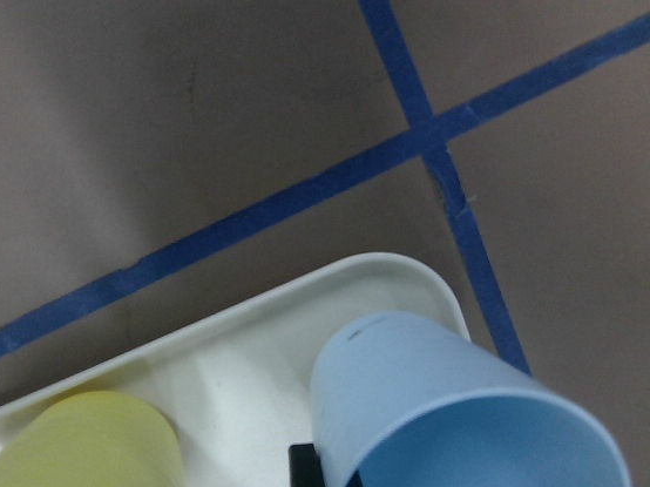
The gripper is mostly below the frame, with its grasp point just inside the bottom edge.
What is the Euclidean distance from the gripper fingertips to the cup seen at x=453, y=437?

2.2 inches

